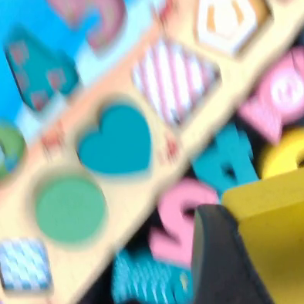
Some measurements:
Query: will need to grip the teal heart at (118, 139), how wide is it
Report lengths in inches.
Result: around 1.2 inches
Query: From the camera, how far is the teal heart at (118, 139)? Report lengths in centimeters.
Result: around 21.2 centimeters
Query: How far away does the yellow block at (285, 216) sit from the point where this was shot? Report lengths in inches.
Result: around 4.1 inches
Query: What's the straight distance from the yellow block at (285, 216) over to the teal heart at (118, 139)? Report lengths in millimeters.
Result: around 115 millimeters
